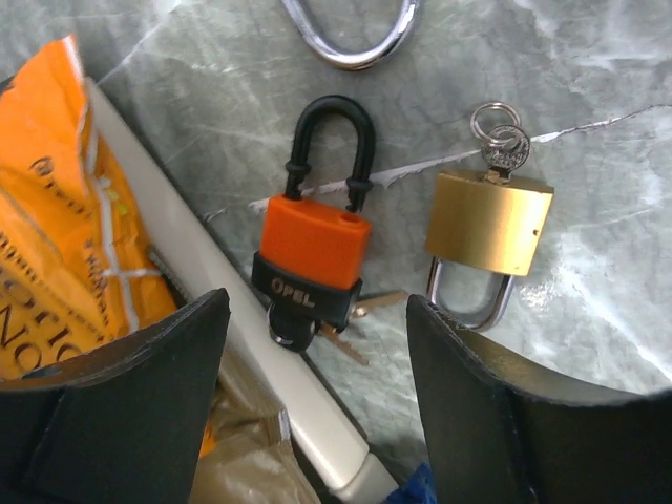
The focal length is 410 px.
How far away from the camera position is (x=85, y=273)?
16.4cm

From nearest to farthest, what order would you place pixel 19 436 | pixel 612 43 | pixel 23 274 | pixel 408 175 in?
pixel 19 436, pixel 612 43, pixel 408 175, pixel 23 274

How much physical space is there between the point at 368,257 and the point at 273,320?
5.3cm

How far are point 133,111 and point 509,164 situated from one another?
16.7 cm

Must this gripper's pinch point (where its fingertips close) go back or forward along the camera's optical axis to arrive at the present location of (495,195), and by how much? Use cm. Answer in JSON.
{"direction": "back", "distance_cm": 1.8}

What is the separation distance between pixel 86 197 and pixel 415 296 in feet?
0.405

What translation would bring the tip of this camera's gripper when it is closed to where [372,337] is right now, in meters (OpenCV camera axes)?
(0.023, 0.021, 0.043)

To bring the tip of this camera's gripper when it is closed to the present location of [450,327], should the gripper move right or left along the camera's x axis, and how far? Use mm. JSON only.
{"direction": "right", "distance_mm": 37}

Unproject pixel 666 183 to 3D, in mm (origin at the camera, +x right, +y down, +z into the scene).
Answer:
(100, -22, 123)

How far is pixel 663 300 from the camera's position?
13.7cm

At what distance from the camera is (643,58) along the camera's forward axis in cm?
11.4

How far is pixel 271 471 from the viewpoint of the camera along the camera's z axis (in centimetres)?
19.6

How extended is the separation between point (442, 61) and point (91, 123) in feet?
0.418

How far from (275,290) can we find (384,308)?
49 mm

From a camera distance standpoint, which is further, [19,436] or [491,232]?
[491,232]

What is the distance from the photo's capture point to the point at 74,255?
0.166 metres

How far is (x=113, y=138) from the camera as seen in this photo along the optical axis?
0.578ft

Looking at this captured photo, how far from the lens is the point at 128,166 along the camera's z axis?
17.8cm

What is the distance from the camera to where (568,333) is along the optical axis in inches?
6.07

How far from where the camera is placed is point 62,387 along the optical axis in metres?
0.063

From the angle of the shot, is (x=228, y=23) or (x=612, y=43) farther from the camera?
(x=228, y=23)

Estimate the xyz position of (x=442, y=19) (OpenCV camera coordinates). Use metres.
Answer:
(0.034, -0.074, 0.129)

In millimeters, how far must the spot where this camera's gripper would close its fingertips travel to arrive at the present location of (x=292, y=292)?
21

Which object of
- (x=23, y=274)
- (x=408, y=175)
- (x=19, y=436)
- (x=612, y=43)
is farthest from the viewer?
(x=23, y=274)

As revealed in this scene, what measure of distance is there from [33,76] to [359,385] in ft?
0.630

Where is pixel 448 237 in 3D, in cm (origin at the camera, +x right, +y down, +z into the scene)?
(4.0, -0.6, 14.5)

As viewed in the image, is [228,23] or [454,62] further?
[228,23]
